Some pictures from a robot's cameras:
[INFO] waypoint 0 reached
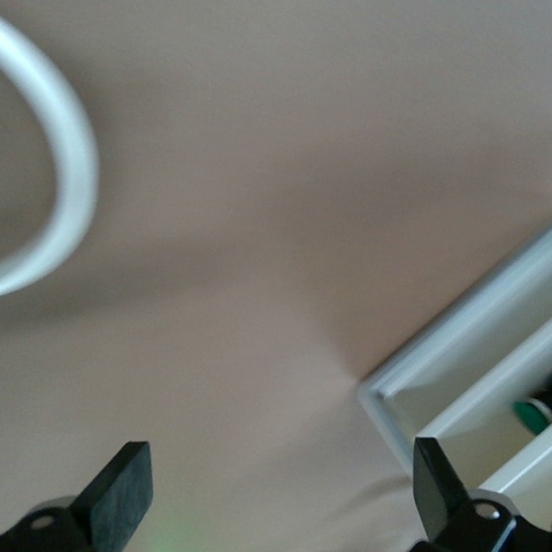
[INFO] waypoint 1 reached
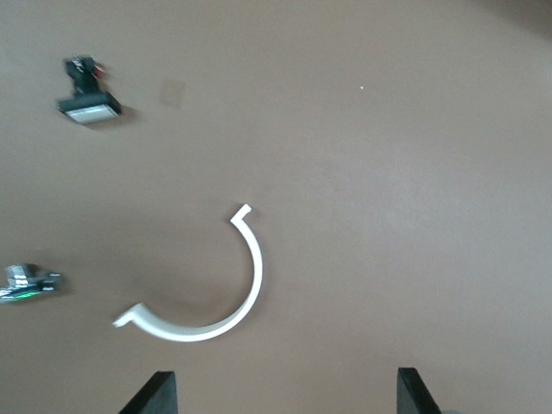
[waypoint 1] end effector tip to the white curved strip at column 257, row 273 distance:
26.9 cm
